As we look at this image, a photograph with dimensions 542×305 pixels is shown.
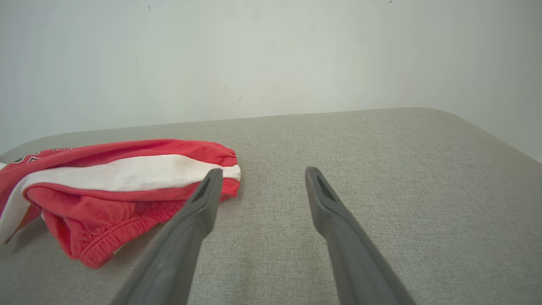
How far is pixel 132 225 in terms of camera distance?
0.181m

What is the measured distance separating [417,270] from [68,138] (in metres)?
0.613

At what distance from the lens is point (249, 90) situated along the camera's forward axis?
1.995 feet

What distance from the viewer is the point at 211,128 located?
16.55 inches

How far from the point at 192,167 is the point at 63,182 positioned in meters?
0.111

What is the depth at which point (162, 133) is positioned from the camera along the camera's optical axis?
0.404 metres

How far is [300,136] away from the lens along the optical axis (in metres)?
0.347

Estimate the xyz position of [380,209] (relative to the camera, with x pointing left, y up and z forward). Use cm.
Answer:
(-11.0, -4.1, 21.1)

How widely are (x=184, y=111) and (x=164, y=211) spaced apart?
522 millimetres

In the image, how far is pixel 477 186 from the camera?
0.229m

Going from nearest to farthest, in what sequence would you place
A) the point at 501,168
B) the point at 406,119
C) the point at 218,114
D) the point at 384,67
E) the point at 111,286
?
the point at 111,286 < the point at 501,168 < the point at 406,119 < the point at 384,67 < the point at 218,114

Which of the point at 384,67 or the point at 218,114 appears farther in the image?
the point at 218,114

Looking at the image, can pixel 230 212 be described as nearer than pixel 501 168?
Yes

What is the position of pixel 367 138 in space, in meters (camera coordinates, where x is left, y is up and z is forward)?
(-0.149, 0.048, 0.328)

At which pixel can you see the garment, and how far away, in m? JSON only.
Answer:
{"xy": [114, 190], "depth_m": 0.183}

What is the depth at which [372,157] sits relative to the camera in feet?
0.926

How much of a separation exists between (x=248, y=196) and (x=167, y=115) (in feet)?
1.837

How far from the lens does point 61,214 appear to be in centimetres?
16.1
